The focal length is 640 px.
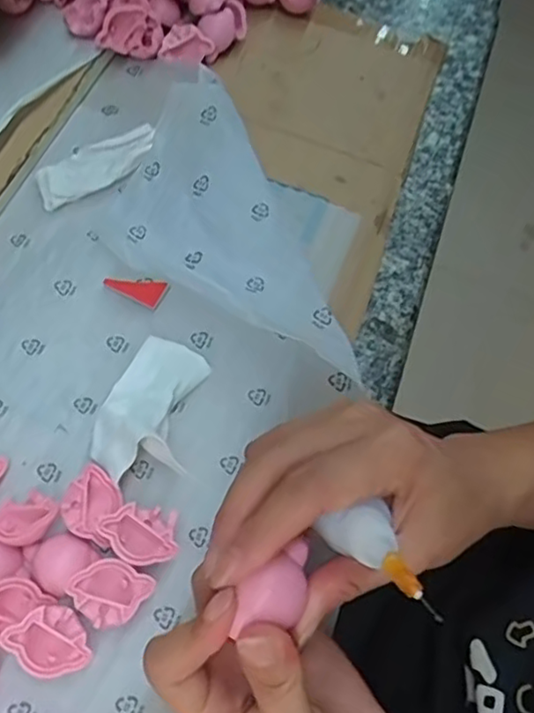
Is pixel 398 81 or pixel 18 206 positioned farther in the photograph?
pixel 398 81

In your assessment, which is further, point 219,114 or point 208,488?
point 219,114

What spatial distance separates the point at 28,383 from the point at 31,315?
40 millimetres

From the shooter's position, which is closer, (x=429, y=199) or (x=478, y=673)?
(x=478, y=673)

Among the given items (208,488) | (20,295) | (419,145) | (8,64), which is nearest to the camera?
(208,488)

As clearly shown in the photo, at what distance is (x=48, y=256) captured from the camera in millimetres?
366

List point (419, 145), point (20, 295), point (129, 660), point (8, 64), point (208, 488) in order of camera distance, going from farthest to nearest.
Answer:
point (419, 145) > point (8, 64) > point (20, 295) > point (208, 488) > point (129, 660)

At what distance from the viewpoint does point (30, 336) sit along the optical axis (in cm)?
34.6

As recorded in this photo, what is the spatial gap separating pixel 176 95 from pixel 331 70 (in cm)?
13.6

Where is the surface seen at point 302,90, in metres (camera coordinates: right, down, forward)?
(0.025, -0.185, 0.443)

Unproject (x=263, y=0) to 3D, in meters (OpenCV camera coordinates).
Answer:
(-0.002, -0.262, 0.468)

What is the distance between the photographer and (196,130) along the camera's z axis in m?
0.363

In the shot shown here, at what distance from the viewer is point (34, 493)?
306 mm

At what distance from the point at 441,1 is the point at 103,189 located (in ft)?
1.052

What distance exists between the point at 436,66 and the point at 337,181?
13.8cm

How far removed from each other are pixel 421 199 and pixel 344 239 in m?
0.069

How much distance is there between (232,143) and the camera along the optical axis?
1.170 ft

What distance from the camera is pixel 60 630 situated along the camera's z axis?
10.97 inches

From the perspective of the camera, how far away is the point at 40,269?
0.362m

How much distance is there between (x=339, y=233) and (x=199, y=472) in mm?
172

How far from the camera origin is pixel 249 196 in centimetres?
34.2

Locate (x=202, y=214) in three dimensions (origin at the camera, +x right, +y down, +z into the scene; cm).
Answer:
(-3.5, -7.7, 34.6)

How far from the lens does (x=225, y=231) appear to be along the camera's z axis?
1.115 feet
